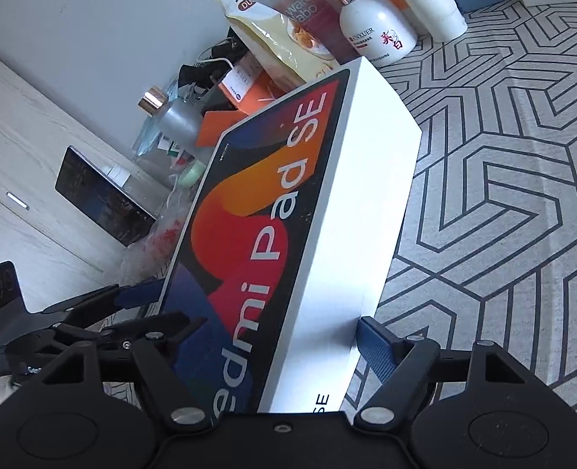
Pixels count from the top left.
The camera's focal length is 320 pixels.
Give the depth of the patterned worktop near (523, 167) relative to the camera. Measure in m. roughly 0.142 m
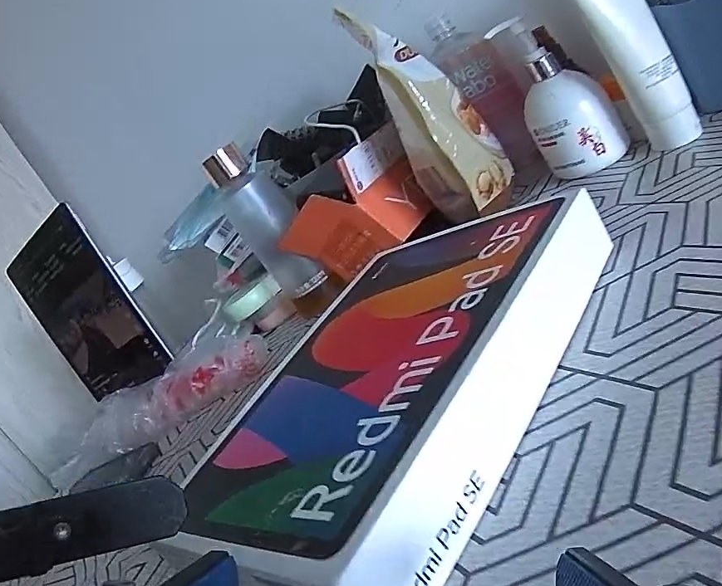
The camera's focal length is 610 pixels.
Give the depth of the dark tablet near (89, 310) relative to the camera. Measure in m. roughly 0.637 m
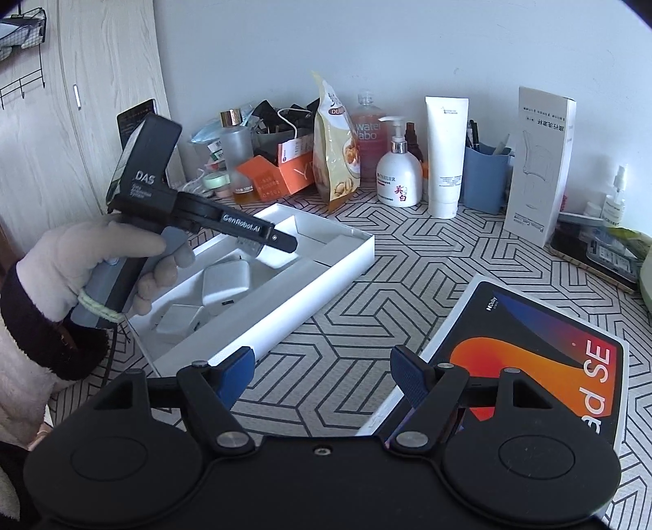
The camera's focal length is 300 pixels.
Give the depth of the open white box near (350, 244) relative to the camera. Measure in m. roughly 0.337 m
